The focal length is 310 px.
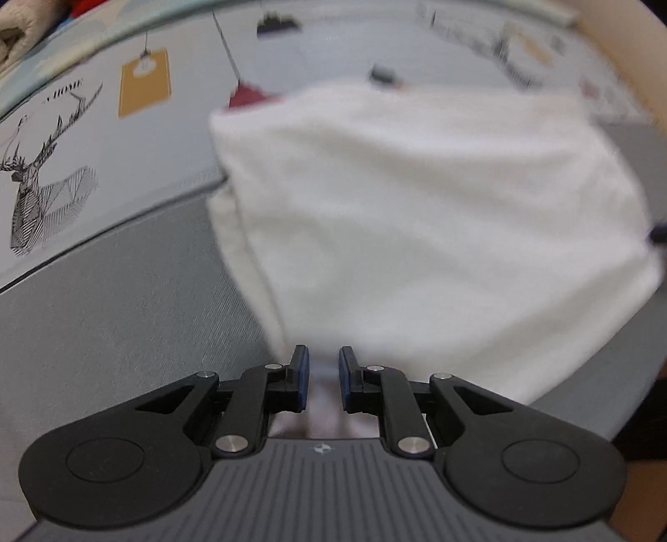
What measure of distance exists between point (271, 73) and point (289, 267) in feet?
0.684

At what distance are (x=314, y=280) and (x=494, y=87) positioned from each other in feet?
1.020

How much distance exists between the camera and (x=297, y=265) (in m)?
0.176

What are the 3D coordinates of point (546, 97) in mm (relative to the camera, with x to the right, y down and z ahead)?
(261, -218, 253)

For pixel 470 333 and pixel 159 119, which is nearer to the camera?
pixel 470 333

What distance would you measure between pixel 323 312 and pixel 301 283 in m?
0.020

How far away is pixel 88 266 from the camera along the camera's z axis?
7.41 inches

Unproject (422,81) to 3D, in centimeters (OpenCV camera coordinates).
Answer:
(9.6, -20.1, 25.7)

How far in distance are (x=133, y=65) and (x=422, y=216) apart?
1.222 ft

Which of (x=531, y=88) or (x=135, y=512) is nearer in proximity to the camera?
(x=135, y=512)

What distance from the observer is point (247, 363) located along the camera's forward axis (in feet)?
0.586

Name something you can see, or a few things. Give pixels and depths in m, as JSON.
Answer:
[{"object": "white garment", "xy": [417, 208], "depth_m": 0.185}, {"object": "grey mat", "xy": [124, 313], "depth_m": 0.182}]

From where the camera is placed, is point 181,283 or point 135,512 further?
point 181,283

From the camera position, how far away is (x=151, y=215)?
202 millimetres

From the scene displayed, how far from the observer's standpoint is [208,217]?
20.4 centimetres

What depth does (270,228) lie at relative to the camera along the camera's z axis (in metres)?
0.180

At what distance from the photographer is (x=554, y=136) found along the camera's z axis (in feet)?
0.763

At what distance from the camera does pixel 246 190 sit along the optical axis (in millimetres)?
182
